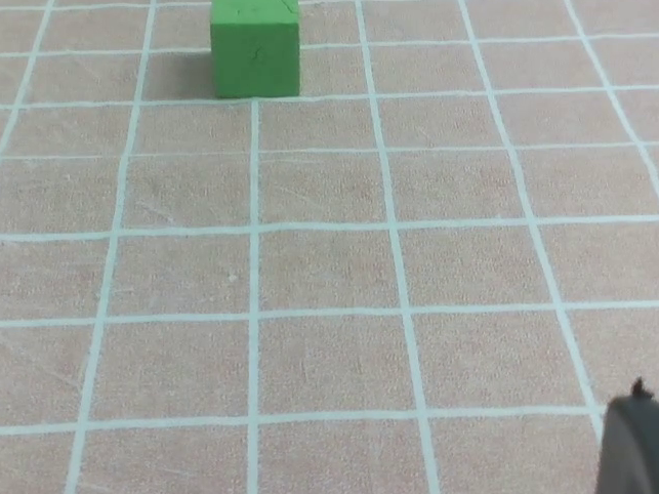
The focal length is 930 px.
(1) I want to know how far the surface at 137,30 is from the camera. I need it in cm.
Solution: 41.5 cm
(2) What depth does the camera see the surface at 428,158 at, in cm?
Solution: 35.1 cm
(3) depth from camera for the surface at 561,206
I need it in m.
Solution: 0.331 m
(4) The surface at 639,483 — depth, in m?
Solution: 0.103 m
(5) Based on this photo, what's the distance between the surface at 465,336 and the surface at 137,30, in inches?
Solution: 8.7 in
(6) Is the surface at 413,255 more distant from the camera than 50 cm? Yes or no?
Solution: No
